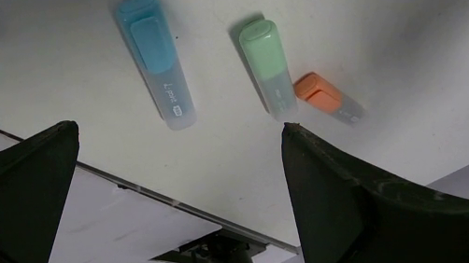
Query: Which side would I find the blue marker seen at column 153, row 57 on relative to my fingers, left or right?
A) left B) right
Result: A) left
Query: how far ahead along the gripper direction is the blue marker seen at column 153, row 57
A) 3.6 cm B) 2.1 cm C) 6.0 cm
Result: C) 6.0 cm
